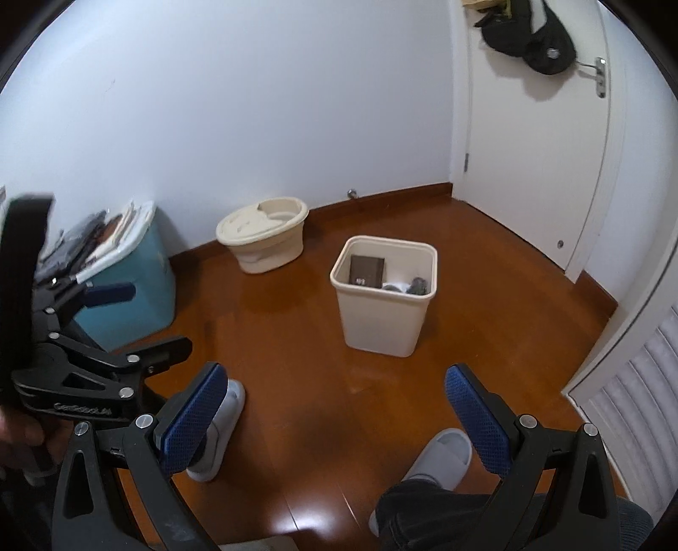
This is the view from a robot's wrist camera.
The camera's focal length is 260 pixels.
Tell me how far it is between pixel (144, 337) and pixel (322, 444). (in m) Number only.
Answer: 0.755
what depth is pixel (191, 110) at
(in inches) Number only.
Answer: 28.1
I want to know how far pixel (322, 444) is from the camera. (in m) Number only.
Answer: 0.523
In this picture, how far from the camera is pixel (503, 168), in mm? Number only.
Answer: 1011
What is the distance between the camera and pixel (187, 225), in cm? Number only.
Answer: 101.3
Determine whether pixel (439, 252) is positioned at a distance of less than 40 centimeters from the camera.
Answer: no
